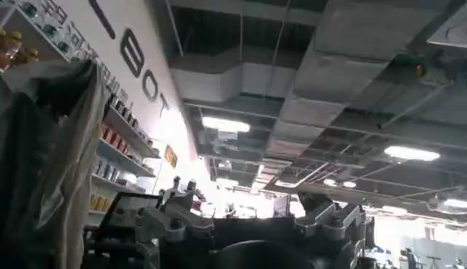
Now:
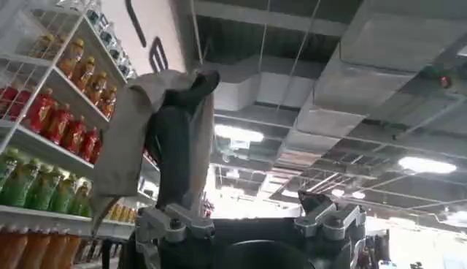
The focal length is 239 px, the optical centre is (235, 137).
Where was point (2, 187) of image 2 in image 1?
out of view
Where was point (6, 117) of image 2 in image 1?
out of view
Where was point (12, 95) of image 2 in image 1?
out of view
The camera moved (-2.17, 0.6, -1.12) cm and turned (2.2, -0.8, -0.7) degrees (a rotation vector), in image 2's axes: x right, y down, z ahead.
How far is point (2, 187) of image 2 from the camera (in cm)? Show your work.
In image 1: out of view, so can't triangulate
Depth by eye ≈ 62.6 cm
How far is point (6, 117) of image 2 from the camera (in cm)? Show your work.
In image 1: out of view, so can't triangulate
Depth by eye ≈ 60.0 cm
